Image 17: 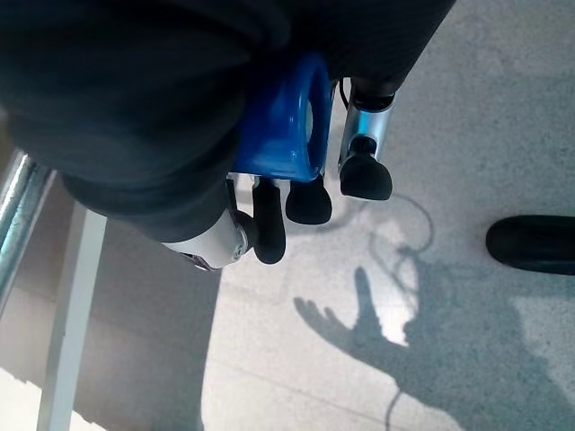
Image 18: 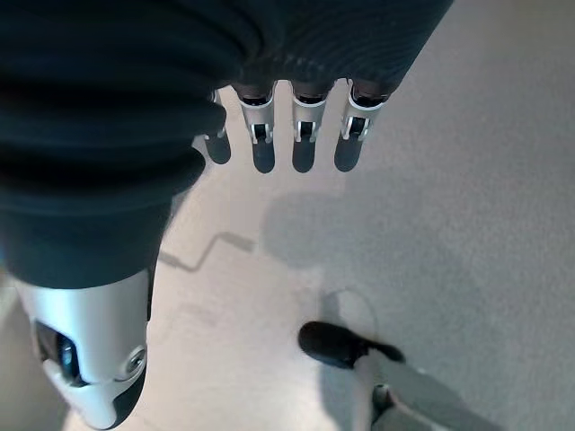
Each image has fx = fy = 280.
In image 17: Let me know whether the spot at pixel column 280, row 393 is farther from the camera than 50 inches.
no
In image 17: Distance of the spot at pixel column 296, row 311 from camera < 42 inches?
yes
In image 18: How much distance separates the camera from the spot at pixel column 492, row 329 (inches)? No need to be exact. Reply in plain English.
It's about 20 inches away.
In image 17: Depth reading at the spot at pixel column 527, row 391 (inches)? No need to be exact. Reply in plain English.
It's 15 inches away.
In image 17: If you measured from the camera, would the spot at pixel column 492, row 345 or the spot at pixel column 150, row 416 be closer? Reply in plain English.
The spot at pixel column 492, row 345 sits closer.
